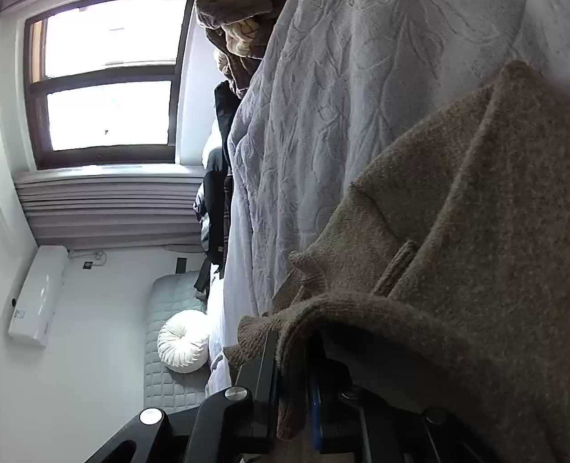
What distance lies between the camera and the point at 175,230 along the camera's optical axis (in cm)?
223.4

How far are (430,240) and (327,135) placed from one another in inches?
4.83

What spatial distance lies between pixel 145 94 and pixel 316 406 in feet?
6.981

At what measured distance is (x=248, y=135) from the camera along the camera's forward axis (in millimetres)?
422

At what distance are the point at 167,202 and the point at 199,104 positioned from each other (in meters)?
0.770

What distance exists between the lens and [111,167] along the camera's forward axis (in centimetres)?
174.9

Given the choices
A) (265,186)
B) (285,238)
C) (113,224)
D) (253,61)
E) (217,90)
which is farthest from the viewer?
(113,224)

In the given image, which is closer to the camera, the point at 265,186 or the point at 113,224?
the point at 265,186

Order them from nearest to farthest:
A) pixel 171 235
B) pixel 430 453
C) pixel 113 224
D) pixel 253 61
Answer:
pixel 430 453 → pixel 253 61 → pixel 113 224 → pixel 171 235

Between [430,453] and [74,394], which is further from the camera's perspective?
[74,394]

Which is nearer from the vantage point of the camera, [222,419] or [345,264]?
[222,419]

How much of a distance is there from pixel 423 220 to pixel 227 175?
77.6 cm

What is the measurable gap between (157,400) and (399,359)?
1.618m

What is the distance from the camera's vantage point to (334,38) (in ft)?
0.524

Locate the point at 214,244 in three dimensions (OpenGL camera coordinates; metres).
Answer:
(-0.210, -0.035, -0.814)

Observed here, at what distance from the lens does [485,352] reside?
5.9 centimetres

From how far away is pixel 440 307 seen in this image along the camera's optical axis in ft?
0.259

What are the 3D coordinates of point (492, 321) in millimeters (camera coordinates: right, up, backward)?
(59, -23, -59)

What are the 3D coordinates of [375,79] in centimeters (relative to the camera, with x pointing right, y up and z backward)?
(4.6, 8.1, -12.5)

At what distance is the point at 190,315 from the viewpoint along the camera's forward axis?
1.506 m

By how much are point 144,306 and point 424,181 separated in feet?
7.221

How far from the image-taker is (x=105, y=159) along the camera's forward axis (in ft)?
6.050

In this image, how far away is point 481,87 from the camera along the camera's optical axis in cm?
7.3
